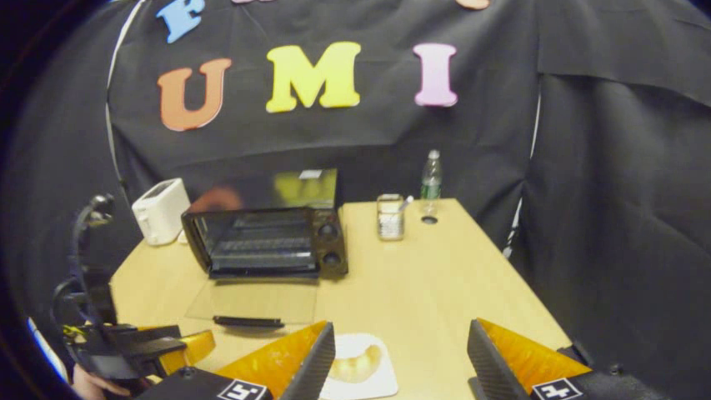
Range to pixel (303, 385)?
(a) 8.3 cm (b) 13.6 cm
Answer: a
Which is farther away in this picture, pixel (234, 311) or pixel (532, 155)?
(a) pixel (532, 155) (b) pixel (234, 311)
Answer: a
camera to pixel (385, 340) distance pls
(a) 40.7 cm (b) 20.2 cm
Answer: a
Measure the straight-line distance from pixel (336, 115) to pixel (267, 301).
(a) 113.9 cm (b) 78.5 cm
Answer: b
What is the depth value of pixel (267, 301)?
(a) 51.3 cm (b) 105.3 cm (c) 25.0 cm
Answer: a
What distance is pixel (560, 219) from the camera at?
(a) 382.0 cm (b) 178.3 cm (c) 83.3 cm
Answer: c
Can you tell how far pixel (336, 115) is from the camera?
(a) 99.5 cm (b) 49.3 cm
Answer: a
